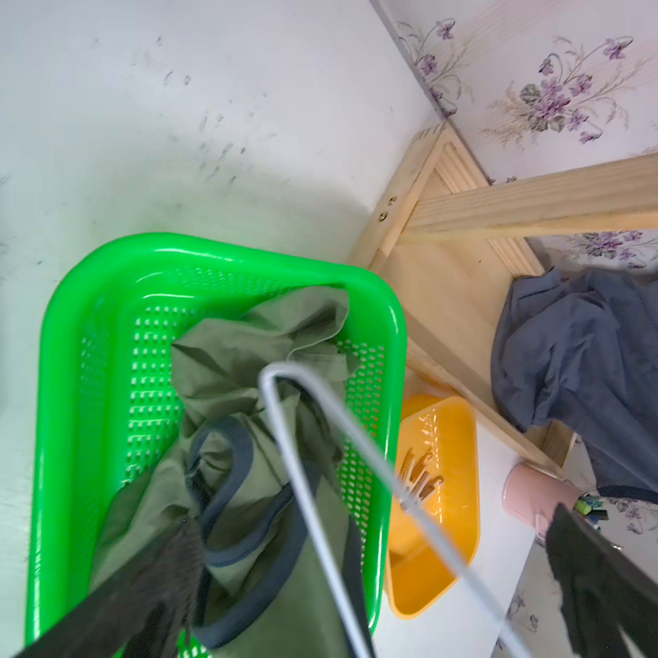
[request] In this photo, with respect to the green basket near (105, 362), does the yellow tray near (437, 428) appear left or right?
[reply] right
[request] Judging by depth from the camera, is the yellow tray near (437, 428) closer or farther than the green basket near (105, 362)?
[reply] farther
